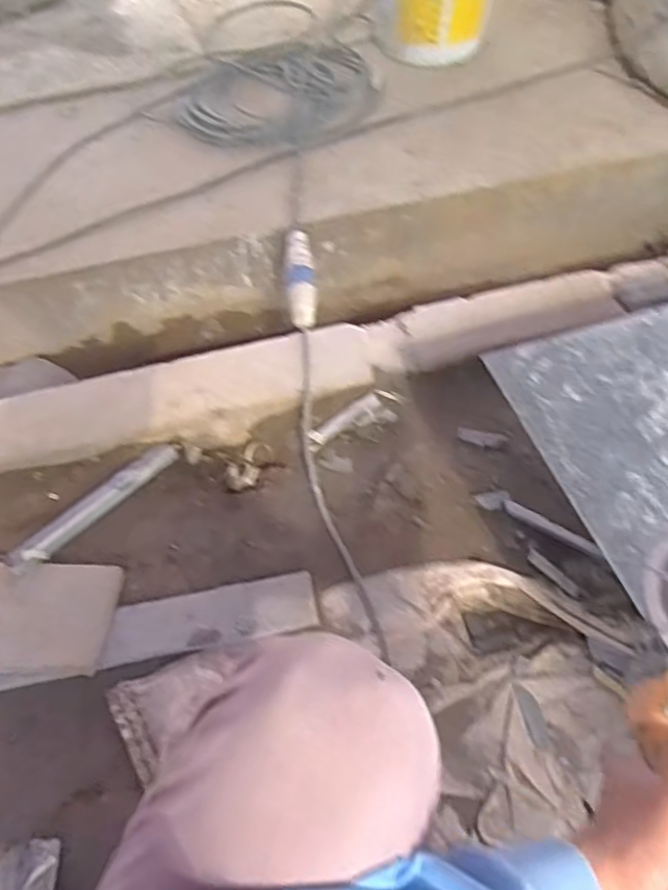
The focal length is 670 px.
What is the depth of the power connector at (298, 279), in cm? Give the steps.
Opposite edges: (294, 229), (304, 329)
Physical size ≈ 17.8 cm
Size in the image = sqrt((304 - 294)^2 + (329 - 229)^2) = 100 px
Depth = focal length * physical size / size in the image = 670 * 17.8 / 100 = 119.3 cm
